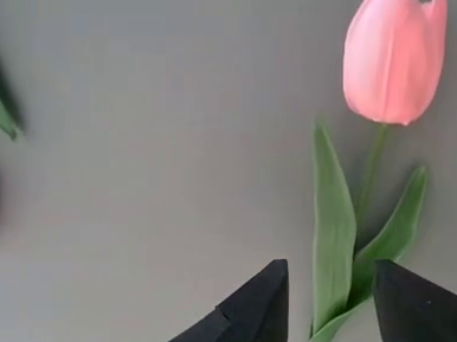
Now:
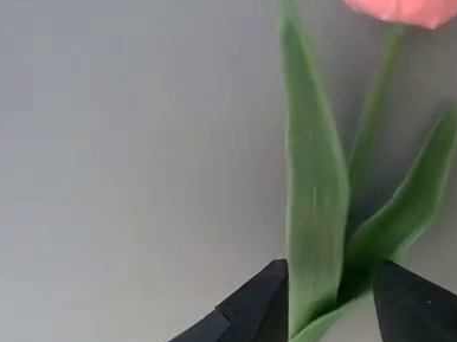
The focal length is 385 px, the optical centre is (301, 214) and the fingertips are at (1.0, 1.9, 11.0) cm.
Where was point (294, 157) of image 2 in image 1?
[319, 205]
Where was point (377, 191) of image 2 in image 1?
[371, 227]
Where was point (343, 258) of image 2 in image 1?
[352, 273]
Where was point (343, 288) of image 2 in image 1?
[352, 297]
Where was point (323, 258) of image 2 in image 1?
[338, 273]
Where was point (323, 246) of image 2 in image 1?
[338, 264]
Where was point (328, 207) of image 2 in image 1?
[341, 237]
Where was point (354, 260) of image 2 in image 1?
[358, 276]
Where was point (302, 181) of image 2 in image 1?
[324, 221]
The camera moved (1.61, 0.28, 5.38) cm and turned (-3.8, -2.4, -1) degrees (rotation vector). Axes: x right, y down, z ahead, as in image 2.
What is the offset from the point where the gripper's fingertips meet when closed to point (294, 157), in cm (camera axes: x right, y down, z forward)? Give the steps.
Match in image 1: (319, 205)
Lens distortion: small
Corrected for the turn = (319, 205) rotated by (3.8, 2.4, 1) degrees = (336, 180)
Shift in x = 336 - 294 = 42 px
Pixels from centre = 336 - 301 = 35 px
Depth = (focal length * move right - pixels from centre * move ahead) / shift = (385 * 1.61 - 35 * 5.38) / 42 = (619.85 - 188.3) / 42 = 431.55 / 42 = 10.3 cm
Right of the camera = (x - centre x) * depth / focal length = (294 - 301) * 10.3 / 385 = -0.2 cm
Down from the camera = (y - centre y) * depth / focal length = (157 - 214) * 10.3 / 385 = -1.5 cm
Offset = (right, down, depth) - fingertips = (-0.2, -1.5, 10.3) - (1.0, 1.9, 11.0) = (-1.2, -3.4, -0.7) cm
Would closing now pinch that exact spot? no
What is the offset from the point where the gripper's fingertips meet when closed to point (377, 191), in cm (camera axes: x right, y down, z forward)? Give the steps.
Match in image 1: (371, 227)
Lens distortion: small, but the shift is too small to rely on once the turn is undone
Depth by eye: about 11.5 cm
Right of the camera = (x - centre x) * depth / focal length = (377 - 301) * 11.5 / 385 = 2.3 cm
Down from the camera = (y - centre y) * depth / focal length = (191 - 214) * 11.5 / 385 = -0.7 cm
Offset = (right, down, depth) - fingertips = (2.3, -0.7, 11.5) - (1.0, 1.9, 11.0) = (1.3, -2.6, 0.5) cm
Would closing now pinch that exact spot? no
